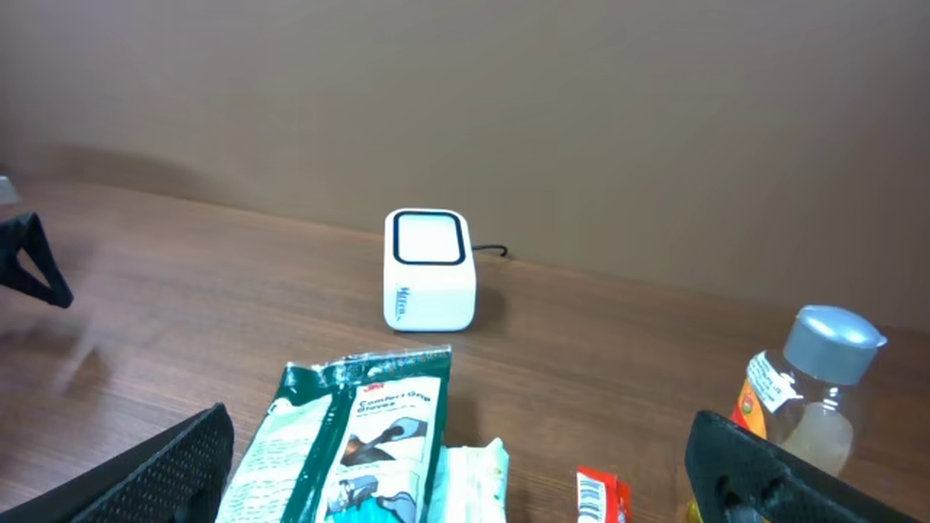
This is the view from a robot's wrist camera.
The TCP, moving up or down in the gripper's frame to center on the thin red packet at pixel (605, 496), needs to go 15.3 centimetres down.
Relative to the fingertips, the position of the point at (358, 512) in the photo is lower.
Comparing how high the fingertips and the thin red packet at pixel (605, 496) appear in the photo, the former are higher.
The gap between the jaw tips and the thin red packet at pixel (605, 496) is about 20.3 centimetres.
